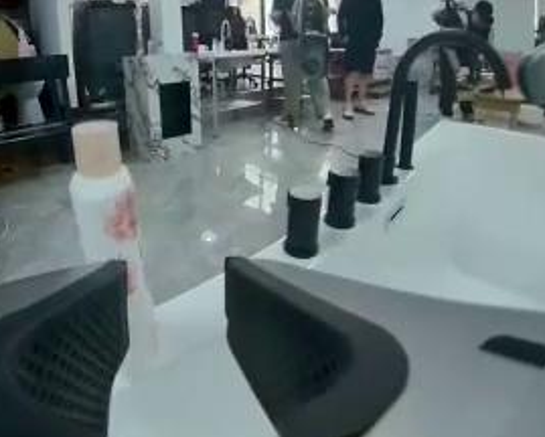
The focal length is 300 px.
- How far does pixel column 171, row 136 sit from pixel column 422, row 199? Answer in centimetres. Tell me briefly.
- 191 cm or so.
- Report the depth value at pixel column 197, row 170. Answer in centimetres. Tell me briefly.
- Estimated at 212 cm.
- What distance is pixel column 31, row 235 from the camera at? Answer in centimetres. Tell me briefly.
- I'd say 123 cm.
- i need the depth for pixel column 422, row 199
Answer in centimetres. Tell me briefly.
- About 72 cm.
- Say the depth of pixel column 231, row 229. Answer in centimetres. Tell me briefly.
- Approximately 158 cm.
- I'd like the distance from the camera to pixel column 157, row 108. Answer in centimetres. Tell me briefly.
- Pixel column 157, row 108 sits about 198 cm away.
